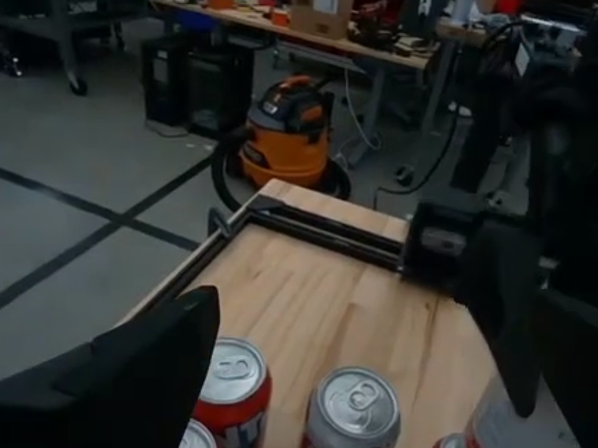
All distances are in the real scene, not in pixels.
Operator: Measure how far the spot at pixel (391,33) and the spot at pixel (184,80) are from each other.
Robot: 1.34 m
Operator: How far apart are the spot at pixel (395,437) and the spot at pixel (136,185) in real space, point to point?
Robot: 2.40 m
Operator: Based on this photo, what's the distance between the spot at pixel (26,206) and the spot at pixel (157,419)?
Robot: 2.46 m
